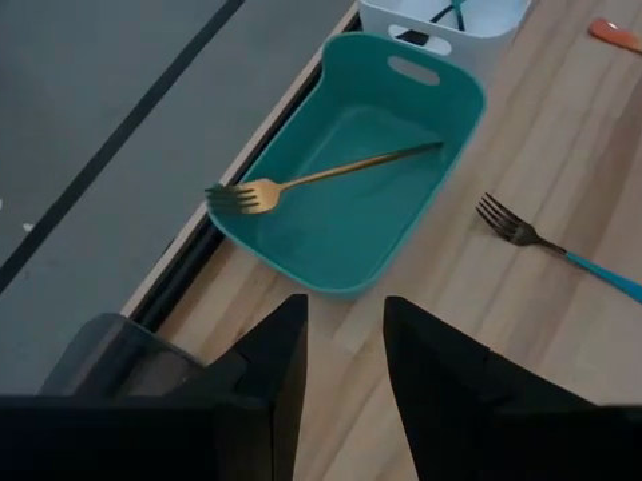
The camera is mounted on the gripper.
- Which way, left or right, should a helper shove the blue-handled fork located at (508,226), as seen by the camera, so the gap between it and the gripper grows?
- right
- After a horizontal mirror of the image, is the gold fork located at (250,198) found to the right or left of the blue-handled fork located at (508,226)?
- right
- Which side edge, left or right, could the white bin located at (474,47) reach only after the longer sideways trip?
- left
